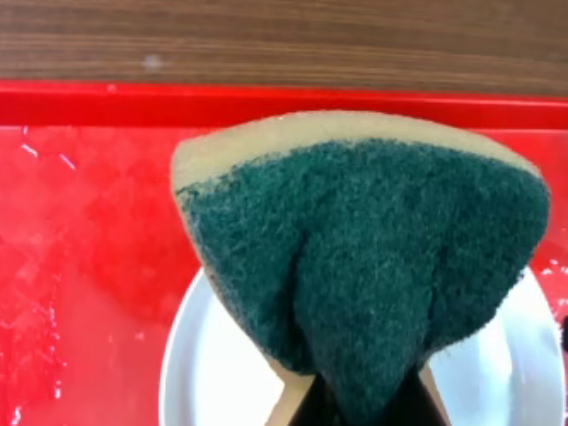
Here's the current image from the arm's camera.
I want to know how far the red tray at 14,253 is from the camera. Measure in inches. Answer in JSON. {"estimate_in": 9.5}
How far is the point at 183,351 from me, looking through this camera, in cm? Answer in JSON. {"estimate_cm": 23.7}
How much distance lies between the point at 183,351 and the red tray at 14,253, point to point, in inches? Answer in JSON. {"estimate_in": 3.1}
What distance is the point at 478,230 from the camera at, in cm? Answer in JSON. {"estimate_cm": 8.2}
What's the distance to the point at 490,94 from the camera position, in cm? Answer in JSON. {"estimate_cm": 29.1}
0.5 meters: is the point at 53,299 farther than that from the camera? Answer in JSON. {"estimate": false}
